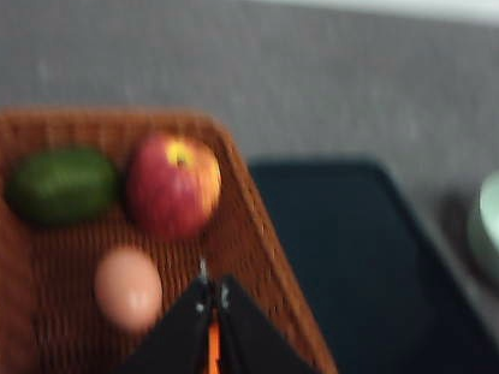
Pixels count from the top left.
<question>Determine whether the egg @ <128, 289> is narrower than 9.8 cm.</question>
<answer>Yes</answer>
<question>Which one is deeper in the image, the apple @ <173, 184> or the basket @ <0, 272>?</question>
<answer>apple</answer>
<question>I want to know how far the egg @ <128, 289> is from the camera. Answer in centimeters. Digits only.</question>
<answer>34.5</answer>
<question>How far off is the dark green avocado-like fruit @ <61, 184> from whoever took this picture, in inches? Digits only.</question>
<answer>14.8</answer>
